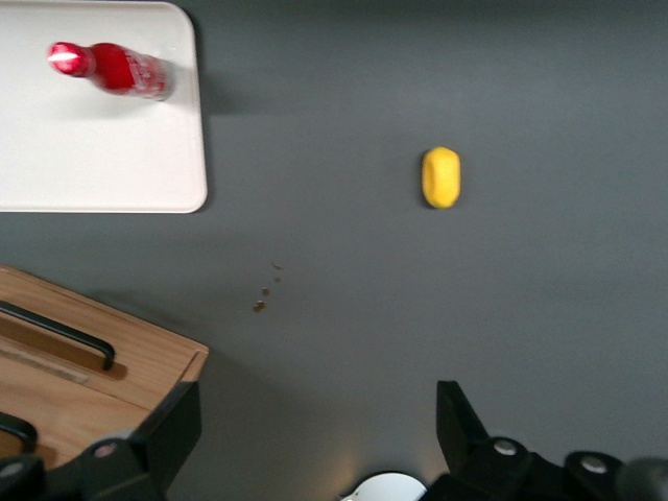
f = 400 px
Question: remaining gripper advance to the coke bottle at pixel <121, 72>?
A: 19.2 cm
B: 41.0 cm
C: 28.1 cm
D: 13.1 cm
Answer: C

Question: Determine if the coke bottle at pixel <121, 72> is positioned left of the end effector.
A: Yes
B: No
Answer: A

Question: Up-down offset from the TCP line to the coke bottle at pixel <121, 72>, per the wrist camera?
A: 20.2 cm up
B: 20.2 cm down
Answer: A

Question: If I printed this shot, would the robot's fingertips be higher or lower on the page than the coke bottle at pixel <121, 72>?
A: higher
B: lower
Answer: B

